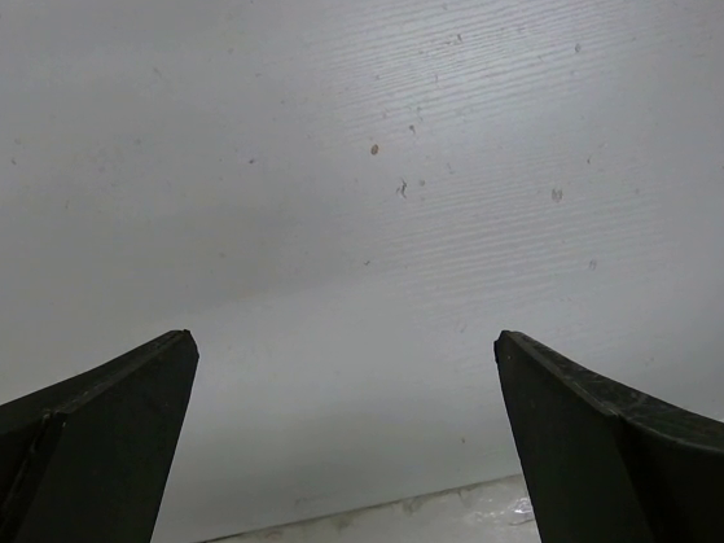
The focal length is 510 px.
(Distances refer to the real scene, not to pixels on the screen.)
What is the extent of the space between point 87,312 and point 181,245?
69 mm

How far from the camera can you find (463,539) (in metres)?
0.301

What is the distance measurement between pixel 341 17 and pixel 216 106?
0.086 m

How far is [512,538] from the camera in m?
0.301

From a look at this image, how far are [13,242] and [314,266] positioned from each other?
0.575 feet

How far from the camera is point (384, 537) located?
301mm

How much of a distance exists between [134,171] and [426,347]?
19.7 centimetres

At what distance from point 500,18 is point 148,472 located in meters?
0.286

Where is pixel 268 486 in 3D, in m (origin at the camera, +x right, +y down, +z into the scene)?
(-0.056, 0.129, 0.300)

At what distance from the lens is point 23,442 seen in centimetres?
7.5

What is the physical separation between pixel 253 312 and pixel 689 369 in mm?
261

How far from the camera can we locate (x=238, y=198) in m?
0.292

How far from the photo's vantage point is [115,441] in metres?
0.102

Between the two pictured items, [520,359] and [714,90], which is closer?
[520,359]

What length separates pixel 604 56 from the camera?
11.38 inches

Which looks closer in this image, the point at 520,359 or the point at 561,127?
the point at 520,359

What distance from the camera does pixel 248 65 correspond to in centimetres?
28.9

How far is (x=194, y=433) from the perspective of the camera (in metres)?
0.298

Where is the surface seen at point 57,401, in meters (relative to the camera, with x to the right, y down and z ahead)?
(-0.055, 0.024, 0.091)

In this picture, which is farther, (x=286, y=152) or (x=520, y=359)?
(x=286, y=152)

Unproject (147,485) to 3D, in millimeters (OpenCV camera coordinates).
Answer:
(-50, 50, 116)
